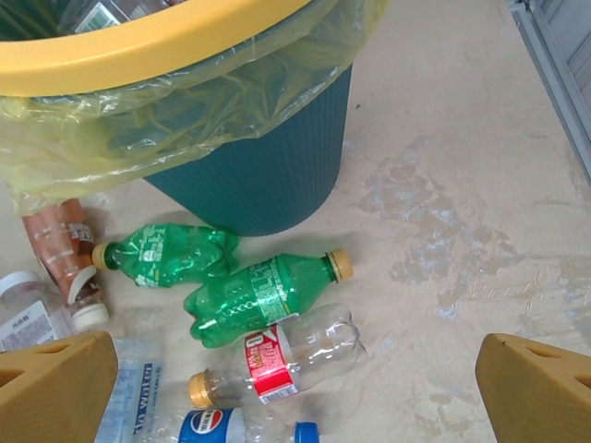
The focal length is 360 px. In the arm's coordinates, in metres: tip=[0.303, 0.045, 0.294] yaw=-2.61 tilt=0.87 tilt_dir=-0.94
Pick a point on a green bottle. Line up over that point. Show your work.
Green bottle: at (273, 290)
Spot straight below the gripper: (331, 364)
Offset right in the picture ≈ -0.049 m
Offset up in the picture ≈ 0.061 m
Picture right, in the arm's axes = (cos(yaw), sin(yaw)) = (cos(-2.61), sin(-2.61)) = (-0.862, -0.507)
Picture up, in the arm's axes = (-sin(yaw), cos(yaw)) = (0.507, -0.862)
Move = offset right · picture right + offset up · picture up = -0.049 · (-0.862, -0.507) + 0.061 · (0.507, -0.862) = (0.073, -0.028) m
Goal = tip + move = (0.303, 0.045) + (0.073, -0.028) = (0.376, 0.017) m
Length of the move = √(0.073² + (-0.028)²) = 0.078 m
Already lined up (within 0.02 m)? 0.078 ≥ 0.02, so no
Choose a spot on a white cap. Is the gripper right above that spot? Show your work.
White cap: at (93, 316)
Spot straight below the gripper: (331, 364)
Offset right in the picture ≈ -0.244 m
Offset up in the picture ≈ 0.046 m
Picture right, in the arm's axes = (cos(yaw), sin(yaw)) = (cos(-2.61), sin(-2.61)) = (-0.862, -0.507)
Picture up, in the arm's axes = (-sin(yaw), cos(yaw)) = (0.507, -0.862)
Move = offset right · picture right + offset up · picture up = -0.244 · (-0.862, -0.507) + 0.046 · (0.507, -0.862) = (0.234, 0.084) m
Goal = tip + move = (0.303, 0.045) + (0.234, 0.084) = (0.537, 0.129) m
Length of the move = √(0.234² + 0.084²) = 0.249 m
Lined up (within 0.02 m)? 0.249 ≥ 0.02, so no
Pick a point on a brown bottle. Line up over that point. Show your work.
Brown bottle: at (58, 231)
Spot straight below the gripper: (331, 364)
Offset right in the picture ≈ -0.283 m
Offset up in the picture ≈ 0.130 m
Picture right, in the arm's axes = (cos(yaw), sin(yaw)) = (cos(-2.61), sin(-2.61)) = (-0.862, -0.507)
Picture up, in the arm's axes = (-sin(yaw), cos(yaw)) = (0.507, -0.862)
Move = offset right · picture right + offset up · picture up = -0.283 · (-0.862, -0.507) + 0.130 · (0.507, -0.862) = (0.310, 0.031) m
Goal = tip + move = (0.303, 0.045) + (0.310, 0.031) = (0.613, 0.076) m
Length of the move = √(0.310² + 0.031²) = 0.312 m
Already lined up (within 0.02 m)? 0.312 ≥ 0.02, so no
